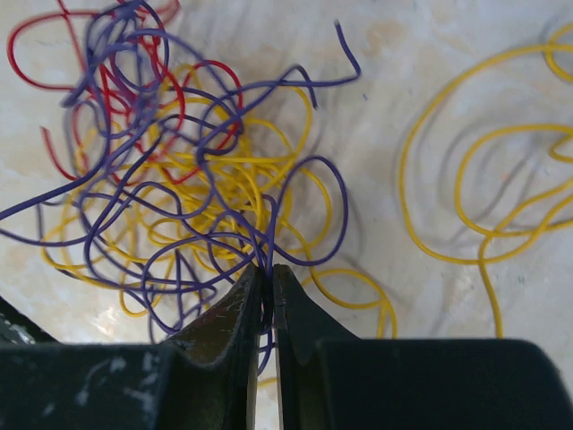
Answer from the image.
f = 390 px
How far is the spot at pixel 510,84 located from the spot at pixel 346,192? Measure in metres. Around 0.069m, point to point.
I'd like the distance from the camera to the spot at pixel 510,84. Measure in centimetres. Depth: 13.7cm.
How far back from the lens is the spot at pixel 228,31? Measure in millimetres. 161mm.
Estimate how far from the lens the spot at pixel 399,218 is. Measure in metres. The camera is 0.153m from the spot at pixel 399,218.
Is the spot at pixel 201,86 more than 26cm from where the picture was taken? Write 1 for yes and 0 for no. 0
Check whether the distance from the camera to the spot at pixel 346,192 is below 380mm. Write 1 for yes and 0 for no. 1
